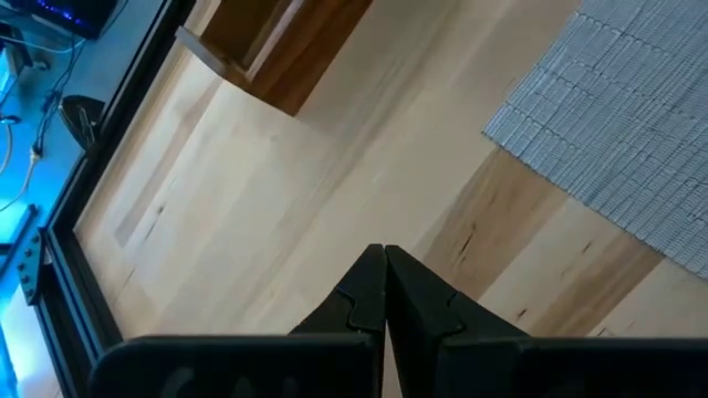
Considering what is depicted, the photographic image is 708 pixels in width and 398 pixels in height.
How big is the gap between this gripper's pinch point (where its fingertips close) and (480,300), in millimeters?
96

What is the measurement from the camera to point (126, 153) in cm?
36.9

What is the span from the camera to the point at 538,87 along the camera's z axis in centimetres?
18.4

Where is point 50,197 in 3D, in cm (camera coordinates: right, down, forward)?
(-197.5, -3.1, 228.4)

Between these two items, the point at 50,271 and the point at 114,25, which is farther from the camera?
the point at 114,25

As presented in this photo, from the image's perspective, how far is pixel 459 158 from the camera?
0.199 metres

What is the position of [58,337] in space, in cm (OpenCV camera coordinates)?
(-28.7, 13.1, 34.1)

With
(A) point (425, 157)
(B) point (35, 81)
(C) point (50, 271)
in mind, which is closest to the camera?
(A) point (425, 157)

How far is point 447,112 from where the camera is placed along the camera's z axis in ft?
0.677

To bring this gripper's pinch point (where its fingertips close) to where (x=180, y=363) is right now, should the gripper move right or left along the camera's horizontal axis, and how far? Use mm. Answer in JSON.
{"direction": "left", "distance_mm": 27}

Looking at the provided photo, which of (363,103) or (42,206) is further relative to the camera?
(42,206)

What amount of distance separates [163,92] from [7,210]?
318.8cm

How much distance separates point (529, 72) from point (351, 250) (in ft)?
0.463

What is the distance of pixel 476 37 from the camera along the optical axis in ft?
0.669

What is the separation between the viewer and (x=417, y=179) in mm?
209

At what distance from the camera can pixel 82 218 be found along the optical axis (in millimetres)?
393

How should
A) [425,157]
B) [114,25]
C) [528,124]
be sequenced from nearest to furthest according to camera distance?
[528,124], [425,157], [114,25]

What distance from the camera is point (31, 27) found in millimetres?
2333

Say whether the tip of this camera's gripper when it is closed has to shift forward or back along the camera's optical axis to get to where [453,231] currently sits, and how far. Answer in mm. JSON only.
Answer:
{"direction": "forward", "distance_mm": 86}

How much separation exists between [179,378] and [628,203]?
187 mm

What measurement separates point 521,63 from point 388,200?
104 mm

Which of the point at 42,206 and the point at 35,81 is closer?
the point at 42,206

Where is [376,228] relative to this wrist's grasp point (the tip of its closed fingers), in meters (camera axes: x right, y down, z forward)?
(0.002, -0.003, 0.108)

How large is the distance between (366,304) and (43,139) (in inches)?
128.56

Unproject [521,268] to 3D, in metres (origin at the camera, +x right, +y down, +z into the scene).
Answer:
(0.081, 0.033, 0.176)

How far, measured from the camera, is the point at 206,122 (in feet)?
1.024
